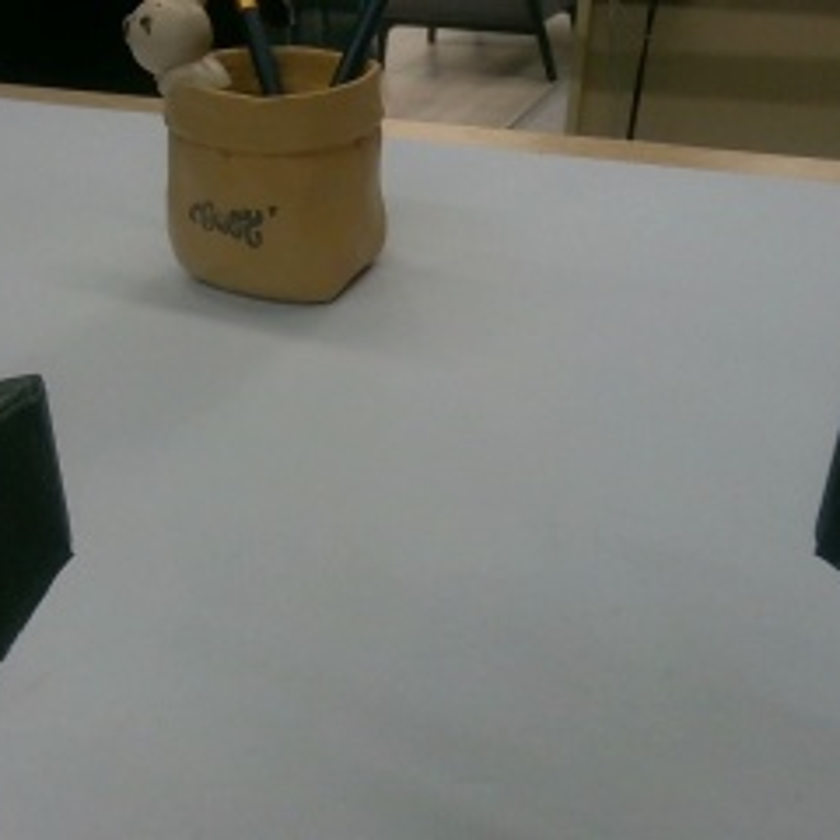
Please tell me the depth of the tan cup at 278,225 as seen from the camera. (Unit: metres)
0.270 metres.

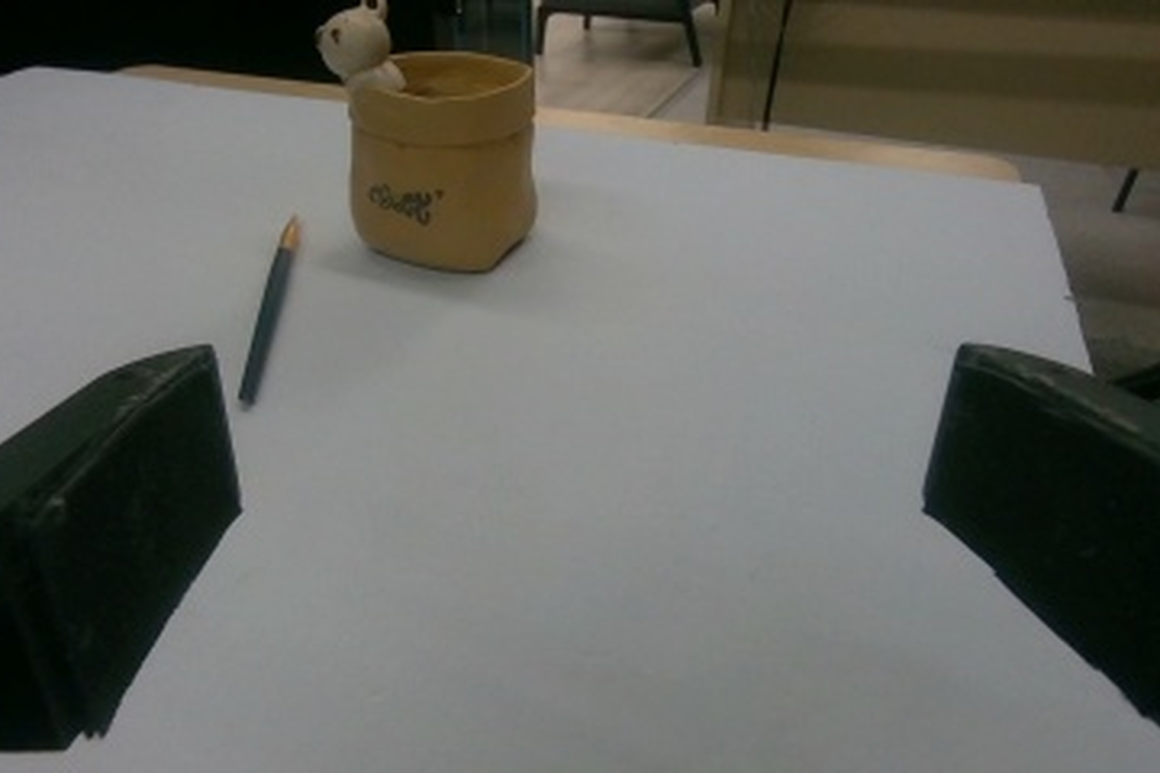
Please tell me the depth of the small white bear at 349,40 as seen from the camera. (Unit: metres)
0.270 metres.

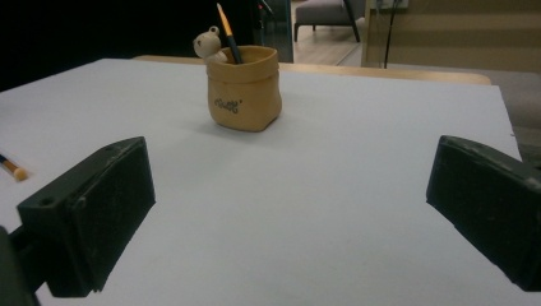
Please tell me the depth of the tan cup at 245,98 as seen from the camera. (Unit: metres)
0.287 metres.

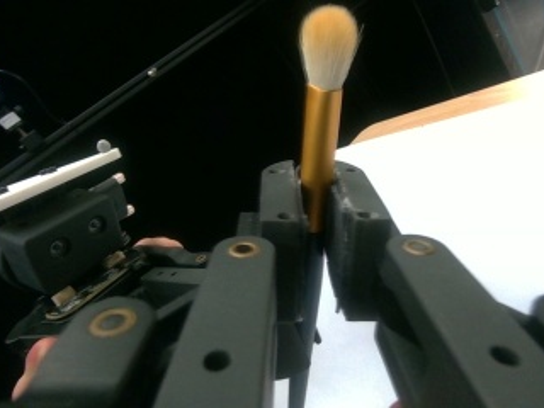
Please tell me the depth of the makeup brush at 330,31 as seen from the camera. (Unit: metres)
0.090 metres.

